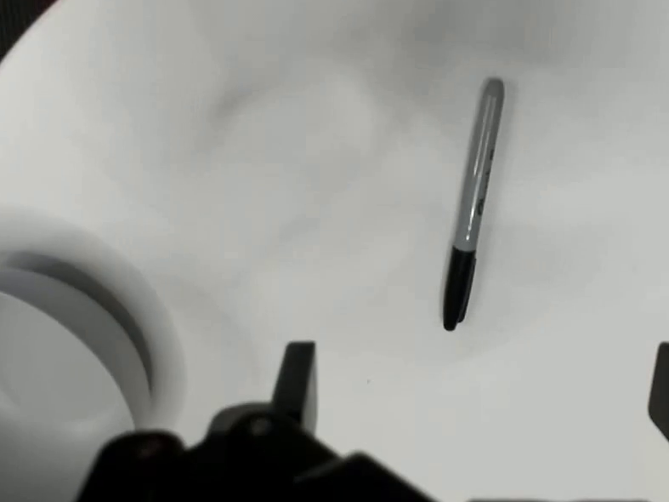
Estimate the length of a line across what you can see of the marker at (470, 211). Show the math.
Real size ≈ 13.9 cm
Edges: (450, 330), (494, 78)
Size in pixels = sqrt((494 - 450)^2 + (330 - 78)^2) = 256 px
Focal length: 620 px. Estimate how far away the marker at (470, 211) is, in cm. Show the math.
Depth = focal length * real size / size in pixels = 620 * 13.9 / 256 = 33.7 cm
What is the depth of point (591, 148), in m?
0.311
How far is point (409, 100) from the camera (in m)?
0.311
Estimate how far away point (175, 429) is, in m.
0.425
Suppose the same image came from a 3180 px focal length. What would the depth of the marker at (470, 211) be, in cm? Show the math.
Depth = focal length * real size / size in pixels = 3180 * 13.9 / 256 = 172.7 cm
